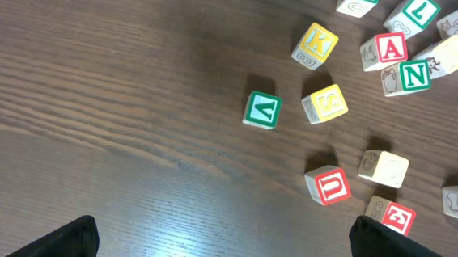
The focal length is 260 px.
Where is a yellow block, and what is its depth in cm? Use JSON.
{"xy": [320, 40], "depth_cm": 26.0}
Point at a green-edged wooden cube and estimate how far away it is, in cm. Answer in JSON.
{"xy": [264, 103], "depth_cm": 25.7}
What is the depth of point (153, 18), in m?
0.288
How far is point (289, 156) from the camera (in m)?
0.287
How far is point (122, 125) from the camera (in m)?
0.284
